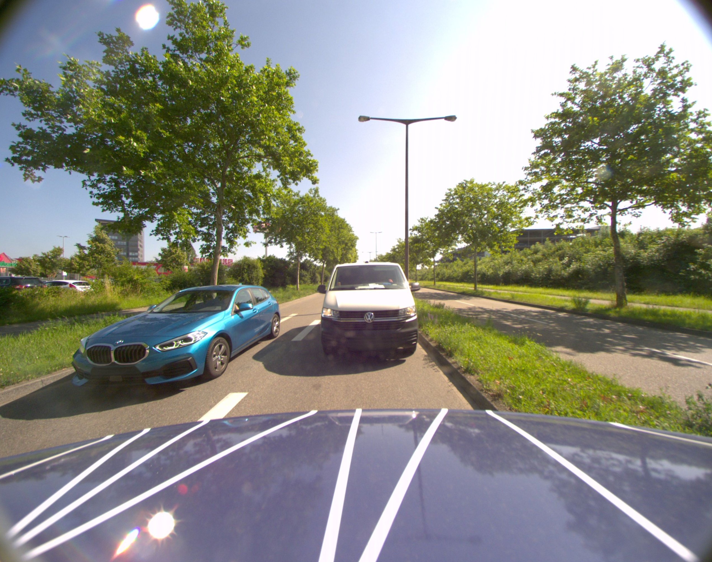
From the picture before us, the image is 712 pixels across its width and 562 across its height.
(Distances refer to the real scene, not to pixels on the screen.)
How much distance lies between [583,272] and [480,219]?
12.5m

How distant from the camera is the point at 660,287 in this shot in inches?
729

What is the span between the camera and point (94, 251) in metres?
20.9

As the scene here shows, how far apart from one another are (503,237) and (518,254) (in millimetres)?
30680

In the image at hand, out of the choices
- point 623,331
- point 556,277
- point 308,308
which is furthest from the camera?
point 556,277

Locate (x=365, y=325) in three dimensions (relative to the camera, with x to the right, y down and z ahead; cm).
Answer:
(16, 77, 438)

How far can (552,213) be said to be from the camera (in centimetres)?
1479

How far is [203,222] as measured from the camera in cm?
1341

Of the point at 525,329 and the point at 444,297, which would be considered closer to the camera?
the point at 525,329

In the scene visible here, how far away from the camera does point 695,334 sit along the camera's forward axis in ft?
23.2

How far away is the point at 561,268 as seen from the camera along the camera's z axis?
28526 mm

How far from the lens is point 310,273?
63064 millimetres

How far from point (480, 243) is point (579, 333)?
52.5 feet

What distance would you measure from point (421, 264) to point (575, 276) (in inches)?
1154

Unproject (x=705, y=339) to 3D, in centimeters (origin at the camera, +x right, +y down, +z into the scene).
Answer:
(953, 159, 679)

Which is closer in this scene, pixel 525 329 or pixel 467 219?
pixel 525 329

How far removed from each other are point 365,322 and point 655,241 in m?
29.6

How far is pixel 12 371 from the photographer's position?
441 centimetres

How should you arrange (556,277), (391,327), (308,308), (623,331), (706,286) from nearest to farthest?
(391,327), (623,331), (308,308), (706,286), (556,277)

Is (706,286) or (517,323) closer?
(517,323)

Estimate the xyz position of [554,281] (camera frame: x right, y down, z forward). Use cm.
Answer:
(2286, 13, 2899)

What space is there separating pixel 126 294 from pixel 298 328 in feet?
45.0

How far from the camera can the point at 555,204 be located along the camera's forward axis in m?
14.2
